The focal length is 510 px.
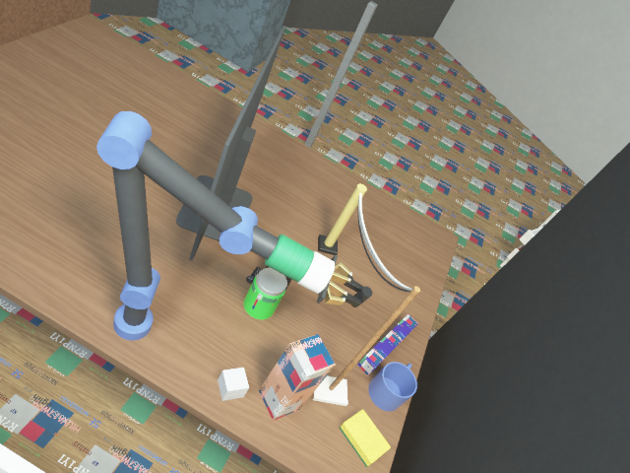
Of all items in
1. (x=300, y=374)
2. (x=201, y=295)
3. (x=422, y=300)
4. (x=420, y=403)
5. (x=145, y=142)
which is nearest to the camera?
(x=145, y=142)

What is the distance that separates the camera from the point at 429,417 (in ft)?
5.289

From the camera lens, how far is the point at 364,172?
292.9cm

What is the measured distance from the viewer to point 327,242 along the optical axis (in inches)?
57.38

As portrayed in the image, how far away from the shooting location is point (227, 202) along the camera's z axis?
135.6cm

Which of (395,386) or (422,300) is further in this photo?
(422,300)

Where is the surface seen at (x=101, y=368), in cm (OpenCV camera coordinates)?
(-69.7, 43.0, 166.3)

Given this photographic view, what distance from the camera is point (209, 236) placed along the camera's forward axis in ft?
4.382

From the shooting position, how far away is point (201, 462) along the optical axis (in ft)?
5.200

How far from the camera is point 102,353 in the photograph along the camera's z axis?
1.049 metres

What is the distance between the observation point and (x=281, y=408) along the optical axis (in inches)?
40.90

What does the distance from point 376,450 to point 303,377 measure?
0.942ft

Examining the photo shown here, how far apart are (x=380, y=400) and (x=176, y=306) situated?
0.519m

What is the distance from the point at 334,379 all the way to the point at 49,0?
1.464m

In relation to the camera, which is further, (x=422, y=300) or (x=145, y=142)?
(x=422, y=300)

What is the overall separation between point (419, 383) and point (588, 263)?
87.2cm

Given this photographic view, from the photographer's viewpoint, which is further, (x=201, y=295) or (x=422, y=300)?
(x=422, y=300)

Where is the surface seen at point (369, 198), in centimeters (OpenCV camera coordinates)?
(18.4, -12.8, 171.0)

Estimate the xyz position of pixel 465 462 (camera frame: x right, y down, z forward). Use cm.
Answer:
(36.3, 54.7, 123.0)

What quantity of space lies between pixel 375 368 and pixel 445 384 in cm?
53.8

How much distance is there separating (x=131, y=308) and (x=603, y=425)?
34.97 inches

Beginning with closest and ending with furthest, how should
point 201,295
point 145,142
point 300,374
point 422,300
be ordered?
point 145,142, point 300,374, point 201,295, point 422,300

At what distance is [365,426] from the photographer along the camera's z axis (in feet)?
3.670
